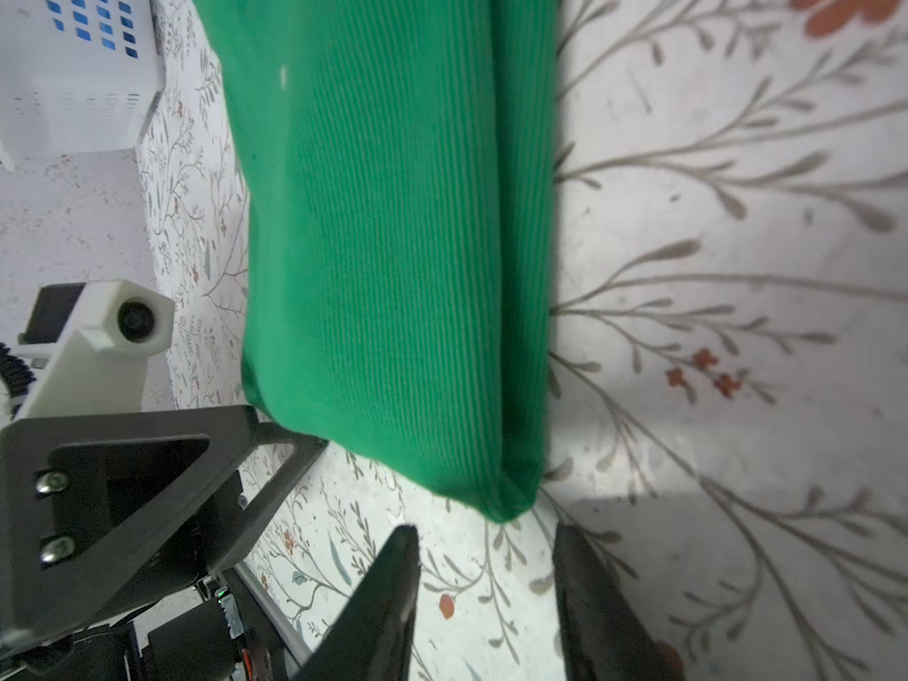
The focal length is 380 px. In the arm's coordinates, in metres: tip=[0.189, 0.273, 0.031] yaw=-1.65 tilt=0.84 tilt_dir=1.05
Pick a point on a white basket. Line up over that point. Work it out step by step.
White basket: pixel (61, 60)
Going straight down, the gripper lands at: (525, 518)
Gap right in the picture ≈ -0.369 m
Gap up in the picture ≈ 0.207 m
Picture right, in the arm's axes = (cos(yaw), sin(yaw)) = (cos(-1.65), sin(-1.65)) = (-0.079, -0.997)
Picture up, in the arm's axes = (-sin(yaw), cos(yaw)) = (0.997, -0.079)
Move = gap right × picture right + gap up × picture up = -0.369 × (-0.079, -0.997) + 0.207 × (0.997, -0.079) = (0.236, 0.352) m
Target = tip + move = (0.189, 0.273) + (0.236, 0.352) = (0.425, 0.625) m
Distance to move = √(0.236² + 0.352²) = 0.424 m
Already lined up (within 0.02 m)? 0.424 ≥ 0.02, so no
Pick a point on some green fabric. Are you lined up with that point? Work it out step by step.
Green fabric: pixel (390, 103)
Going straight down, the gripper lands at: (525, 518)
Gap right in the picture ≈ -0.021 m
Gap up in the picture ≈ 0.100 m
Picture right, in the arm's axes = (cos(yaw), sin(yaw)) = (cos(-1.65), sin(-1.65)) = (-0.079, -0.997)
Picture up, in the arm's axes = (-sin(yaw), cos(yaw)) = (0.997, -0.079)
Move = gap right × picture right + gap up × picture up = -0.021 × (-0.079, -0.997) + 0.100 × (0.997, -0.079) = (0.101, 0.013) m
Target = tip + move = (0.189, 0.273) + (0.101, 0.013) = (0.290, 0.286) m
Distance to move = √(0.101² + 0.013²) = 0.102 m
Lined up (within 0.02 m)? 0.102 ≥ 0.02, so no
